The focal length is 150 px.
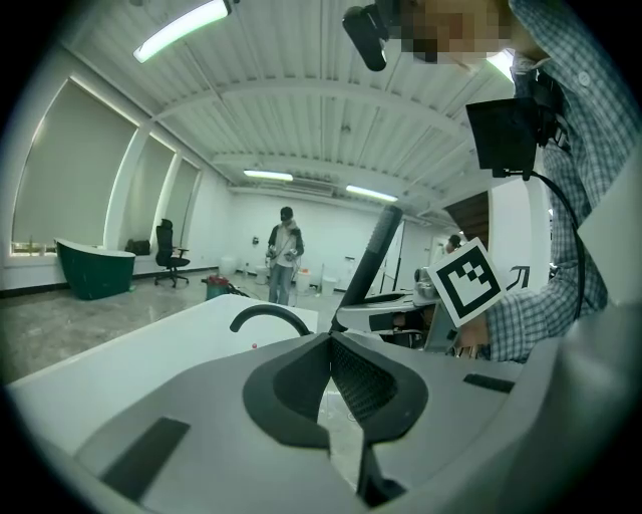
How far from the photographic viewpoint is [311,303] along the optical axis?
306.0 centimetres

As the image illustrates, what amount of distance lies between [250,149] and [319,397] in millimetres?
3752

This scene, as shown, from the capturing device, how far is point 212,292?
1818 mm

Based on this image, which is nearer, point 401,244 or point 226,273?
point 401,244

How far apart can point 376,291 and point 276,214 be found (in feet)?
12.676

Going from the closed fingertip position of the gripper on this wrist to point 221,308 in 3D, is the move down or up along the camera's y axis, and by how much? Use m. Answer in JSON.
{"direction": "down", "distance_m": 0.332}

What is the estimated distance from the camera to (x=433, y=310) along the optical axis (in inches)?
5.81

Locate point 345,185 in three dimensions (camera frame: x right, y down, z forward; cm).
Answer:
(49.2, -174.9, 353.7)

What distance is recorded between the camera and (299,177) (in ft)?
12.128

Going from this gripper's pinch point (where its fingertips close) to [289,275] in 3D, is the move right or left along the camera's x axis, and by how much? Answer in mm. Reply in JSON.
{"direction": "left", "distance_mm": 515}

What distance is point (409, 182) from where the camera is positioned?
288.9 centimetres

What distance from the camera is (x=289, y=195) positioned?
404.7 cm

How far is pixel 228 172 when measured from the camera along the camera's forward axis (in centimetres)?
350.6

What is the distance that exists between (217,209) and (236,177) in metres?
1.133

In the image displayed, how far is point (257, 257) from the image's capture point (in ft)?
14.269

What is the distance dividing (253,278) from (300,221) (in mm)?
2151

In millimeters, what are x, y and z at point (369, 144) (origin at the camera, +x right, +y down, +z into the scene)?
(729, -1860, 2136)

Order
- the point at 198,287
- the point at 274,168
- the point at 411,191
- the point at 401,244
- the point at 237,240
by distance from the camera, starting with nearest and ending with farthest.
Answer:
the point at 401,244 → the point at 198,287 → the point at 411,191 → the point at 274,168 → the point at 237,240

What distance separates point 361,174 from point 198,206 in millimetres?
3969

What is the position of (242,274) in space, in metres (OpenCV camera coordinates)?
(-2.520, 0.567, 4.231)

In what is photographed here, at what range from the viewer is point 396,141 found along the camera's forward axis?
6.265ft

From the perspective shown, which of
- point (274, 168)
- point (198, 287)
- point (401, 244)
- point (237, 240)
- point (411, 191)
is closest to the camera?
point (401, 244)

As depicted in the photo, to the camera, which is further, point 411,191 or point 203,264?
point 203,264

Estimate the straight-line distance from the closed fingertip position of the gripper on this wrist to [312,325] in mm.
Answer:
893

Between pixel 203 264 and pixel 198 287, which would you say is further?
pixel 203 264

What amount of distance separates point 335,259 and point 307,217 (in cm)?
149.7

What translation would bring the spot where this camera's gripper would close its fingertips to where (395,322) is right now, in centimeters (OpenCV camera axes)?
(7.7, 2.8, 5.7)
